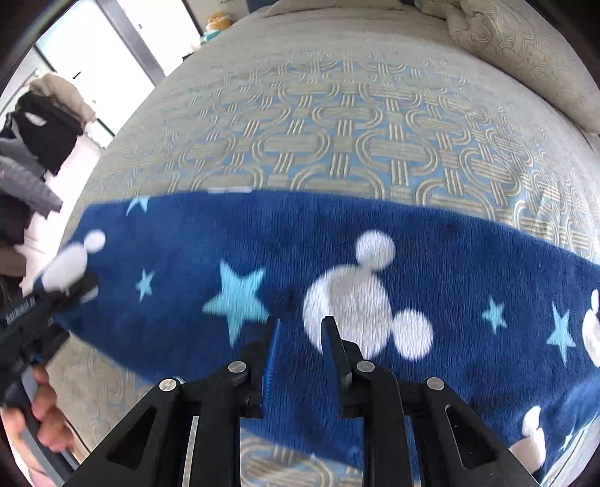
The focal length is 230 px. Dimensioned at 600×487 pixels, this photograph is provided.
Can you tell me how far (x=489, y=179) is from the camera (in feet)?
0.67

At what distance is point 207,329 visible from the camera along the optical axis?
0.17 meters

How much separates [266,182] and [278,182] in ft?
0.05

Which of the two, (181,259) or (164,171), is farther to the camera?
(164,171)

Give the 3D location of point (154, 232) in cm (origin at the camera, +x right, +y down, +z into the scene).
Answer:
(-16.7, -3.5, 22.1)

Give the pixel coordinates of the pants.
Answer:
[337, 299]

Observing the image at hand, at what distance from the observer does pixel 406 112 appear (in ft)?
0.83

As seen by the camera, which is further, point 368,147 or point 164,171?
point 164,171

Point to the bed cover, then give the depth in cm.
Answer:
[337,131], 25.4 cm

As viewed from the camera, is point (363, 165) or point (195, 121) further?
point (195, 121)

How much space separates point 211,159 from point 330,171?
0.17m

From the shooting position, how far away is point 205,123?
0.31 metres

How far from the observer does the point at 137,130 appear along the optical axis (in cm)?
38.1

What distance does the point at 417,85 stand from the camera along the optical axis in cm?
27.4

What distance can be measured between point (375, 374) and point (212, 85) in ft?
1.89

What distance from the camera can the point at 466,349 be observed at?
121 millimetres

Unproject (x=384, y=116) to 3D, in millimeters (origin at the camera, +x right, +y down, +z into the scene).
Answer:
(113, -201, 254)

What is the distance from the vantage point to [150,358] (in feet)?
0.58

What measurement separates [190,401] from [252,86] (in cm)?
47.0
